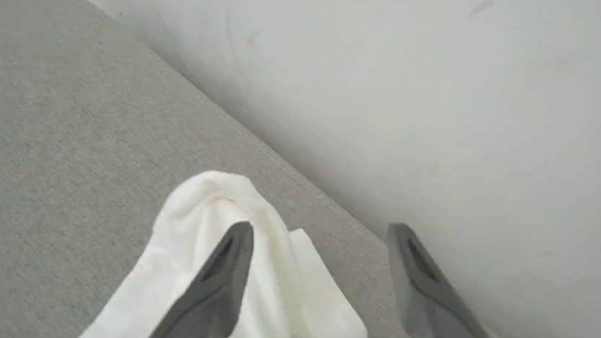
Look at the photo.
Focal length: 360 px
- The garment at [324, 318] is how far from the camera in millimetres? Just the number.
= 202
- Answer this for the image: pixel [510, 70] closer to the camera than pixel [404, 251]?
= No
- Compute the depth of the pale wall at [511, 73] in camera coordinates. Give it in millimetres. Just the number.
= 194
- Pixel [550, 279] is less than 500 mm from camera, true?
= Yes
- What distance is pixel [435, 11] from the camera at in millimetres? Just the number.
= 206
- How far from the camera would you say pixel [44, 124] is in millimetres? Just the number.
= 264
